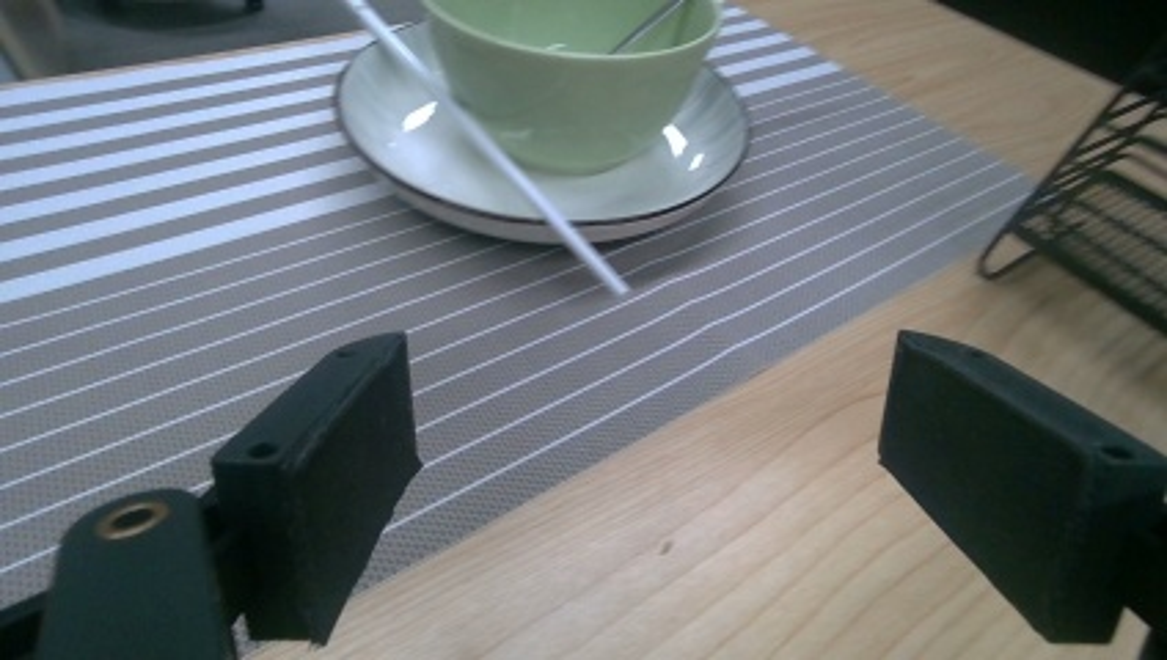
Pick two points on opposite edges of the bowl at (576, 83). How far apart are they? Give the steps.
True size ~ 9.3 cm
Edge pixels: (450, 88), (689, 88)
Apparent size = 689 - 450 = 239 px
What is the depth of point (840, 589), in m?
0.167
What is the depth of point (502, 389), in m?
0.199
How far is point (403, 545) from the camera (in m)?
0.163
